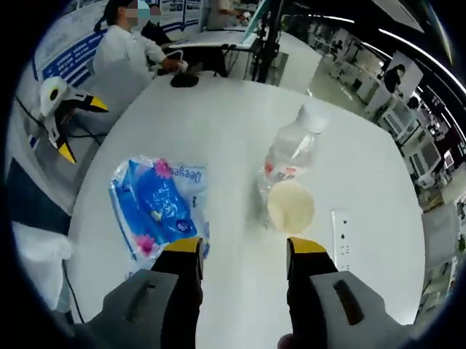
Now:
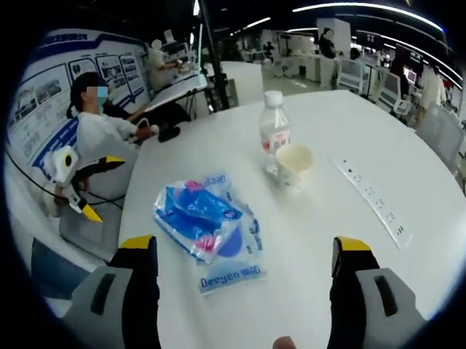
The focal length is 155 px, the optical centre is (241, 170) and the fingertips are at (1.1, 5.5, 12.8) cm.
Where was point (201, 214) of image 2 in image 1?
[152, 211]
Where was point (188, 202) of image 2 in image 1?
[147, 189]
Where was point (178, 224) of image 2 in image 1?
[128, 207]
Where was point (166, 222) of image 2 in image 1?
[118, 197]
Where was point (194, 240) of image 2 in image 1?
[134, 234]
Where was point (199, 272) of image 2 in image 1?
[130, 265]
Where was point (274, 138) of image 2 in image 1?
[282, 168]
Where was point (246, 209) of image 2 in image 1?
[204, 227]
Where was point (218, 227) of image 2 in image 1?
[164, 234]
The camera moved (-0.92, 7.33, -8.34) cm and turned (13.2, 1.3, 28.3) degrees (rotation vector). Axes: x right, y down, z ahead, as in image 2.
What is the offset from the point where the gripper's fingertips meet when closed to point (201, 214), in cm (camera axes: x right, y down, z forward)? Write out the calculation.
In image 1: (152, 211)
Lens distortion: too large to triangulate
Depth ≈ 22.5 cm
Right of the camera ≈ -6.1 cm
Down from the camera ≈ 6.8 cm
From the fingertips = (right, down, depth) − fingertips = (-6.1, 6.8, 22.5) − (1.1, 5.5, 12.8) = (-7.2, 1.3, 9.7) cm
Would the fingertips close on that exact spot? no
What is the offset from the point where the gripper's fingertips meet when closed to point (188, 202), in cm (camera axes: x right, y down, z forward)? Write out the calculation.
In image 1: (147, 189)
Lens distortion: too large to triangulate
Depth ≈ 24.7 cm
Right of the camera ≈ -8.8 cm
Down from the camera ≈ 5.5 cm
From the fingertips = (right, down, depth) − fingertips = (-8.8, 5.5, 24.7) − (1.1, 5.5, 12.8) = (-9.9, 0.0, 11.9) cm
Would the fingertips close on that exact spot? no
